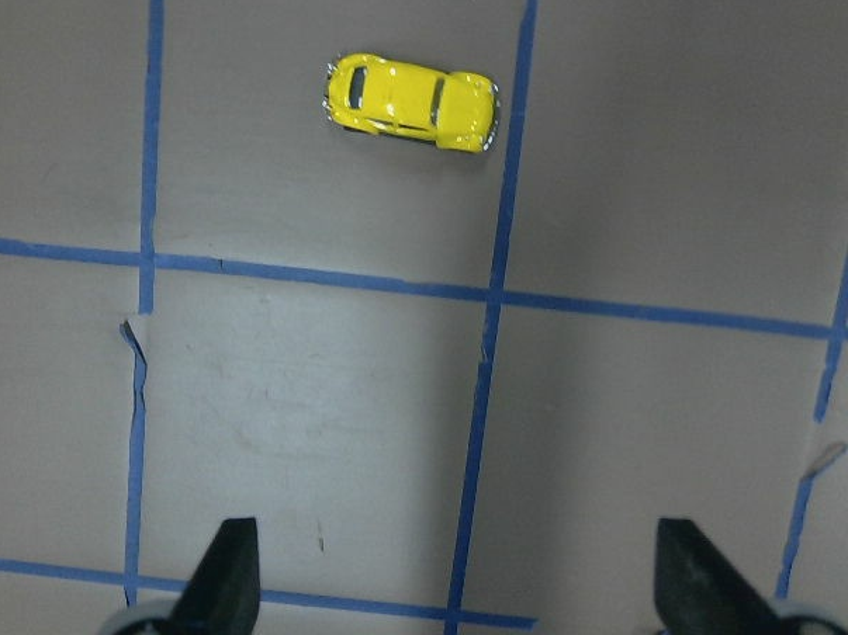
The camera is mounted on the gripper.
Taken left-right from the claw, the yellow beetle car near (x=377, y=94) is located 1 inch to the left.
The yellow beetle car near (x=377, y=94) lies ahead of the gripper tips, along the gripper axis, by 10 inches.
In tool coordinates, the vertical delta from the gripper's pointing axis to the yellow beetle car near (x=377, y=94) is 6 inches up.
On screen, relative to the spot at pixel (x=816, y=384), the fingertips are lower.
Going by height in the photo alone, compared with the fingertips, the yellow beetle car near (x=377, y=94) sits higher.
